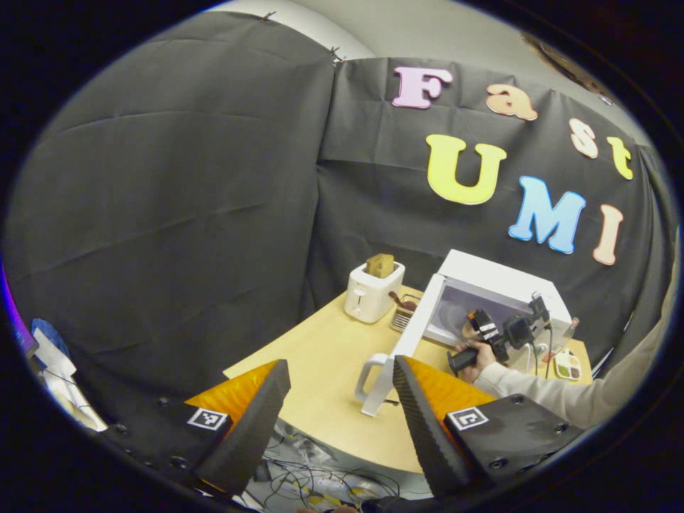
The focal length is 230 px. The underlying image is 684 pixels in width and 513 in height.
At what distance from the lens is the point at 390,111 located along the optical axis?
859mm

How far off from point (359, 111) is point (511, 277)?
106.1 centimetres

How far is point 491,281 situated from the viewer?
0.557 metres

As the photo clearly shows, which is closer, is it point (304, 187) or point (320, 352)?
point (320, 352)

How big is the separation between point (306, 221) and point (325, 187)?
21.4 cm

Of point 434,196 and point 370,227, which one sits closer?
point 434,196

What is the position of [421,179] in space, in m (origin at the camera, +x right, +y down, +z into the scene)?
(0.347, -0.386, 0.902)

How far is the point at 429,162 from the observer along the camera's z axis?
2.829 feet

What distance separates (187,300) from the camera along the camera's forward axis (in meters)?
0.667

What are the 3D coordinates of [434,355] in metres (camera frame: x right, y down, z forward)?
(0.295, 0.353, 0.615)

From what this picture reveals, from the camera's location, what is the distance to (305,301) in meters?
1.229

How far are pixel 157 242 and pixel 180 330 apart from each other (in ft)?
1.261

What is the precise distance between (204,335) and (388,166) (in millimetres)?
1144

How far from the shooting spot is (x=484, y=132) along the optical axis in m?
0.711

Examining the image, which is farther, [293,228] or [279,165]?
[293,228]

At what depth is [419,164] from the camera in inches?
34.87

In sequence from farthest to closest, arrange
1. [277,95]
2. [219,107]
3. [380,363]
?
1. [277,95]
2. [219,107]
3. [380,363]

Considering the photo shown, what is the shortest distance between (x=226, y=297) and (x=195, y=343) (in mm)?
265

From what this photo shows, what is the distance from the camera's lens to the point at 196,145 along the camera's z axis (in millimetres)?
535

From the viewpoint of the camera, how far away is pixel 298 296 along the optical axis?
3.837ft

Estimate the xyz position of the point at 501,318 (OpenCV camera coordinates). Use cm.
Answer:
(44.9, 19.6, 50.0)

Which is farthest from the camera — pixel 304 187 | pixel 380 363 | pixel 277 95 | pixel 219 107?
pixel 304 187

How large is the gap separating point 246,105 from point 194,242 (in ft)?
1.971
